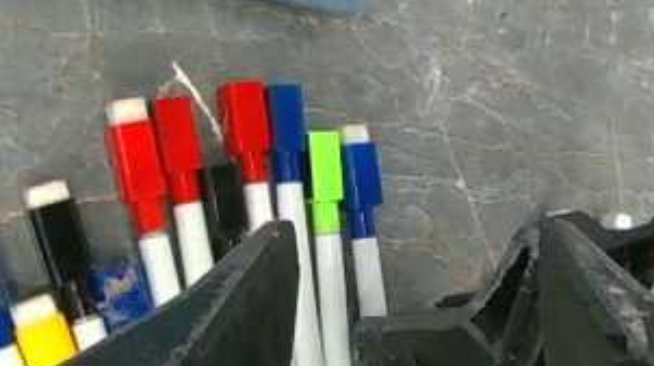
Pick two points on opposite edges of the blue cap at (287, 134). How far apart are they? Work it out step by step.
Physical size ≈ 3.3 cm
Edge pixels: (284, 86), (292, 183)
Apparent size = √((292 - 284)² + (183 - 86)²) = 97 px
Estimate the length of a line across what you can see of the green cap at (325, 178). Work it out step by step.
Physical size ≈ 3.4 cm
Edge pixels: (324, 130), (328, 232)
Apparent size = √((328 - 324)² + (232 - 130)²) = 102 px
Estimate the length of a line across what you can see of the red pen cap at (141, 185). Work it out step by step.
Physical size ≈ 4.1 cm
Edge pixels: (122, 99), (152, 232)
Apparent size = √((152 - 122)² + (232 - 99)²) = 136 px
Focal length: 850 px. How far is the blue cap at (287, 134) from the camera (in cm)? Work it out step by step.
Depth = focal length × physical size / apparent size = 850 × 3.3 / 97 = 28.9 cm
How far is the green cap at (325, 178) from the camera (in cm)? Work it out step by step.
Depth = focal length × physical size / apparent size = 850 × 3.4 / 102 = 28.3 cm
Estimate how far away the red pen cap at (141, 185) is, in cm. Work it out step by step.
Depth = focal length × physical size / apparent size = 850 × 4.1 / 136 = 25.6 cm
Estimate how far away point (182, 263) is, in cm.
26.4
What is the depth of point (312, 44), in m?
0.306
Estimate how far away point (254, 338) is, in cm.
11.0
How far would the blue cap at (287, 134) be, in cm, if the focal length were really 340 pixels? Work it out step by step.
Depth = focal length × physical size / apparent size = 340 × 3.3 / 97 = 11.6 cm
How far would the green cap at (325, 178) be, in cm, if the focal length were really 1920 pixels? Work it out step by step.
Depth = focal length × physical size / apparent size = 1920 × 3.4 / 102 = 64.0 cm
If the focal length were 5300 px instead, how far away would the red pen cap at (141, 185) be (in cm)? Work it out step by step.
Depth = focal length × physical size / apparent size = 5300 × 4.1 / 136 = 159.8 cm
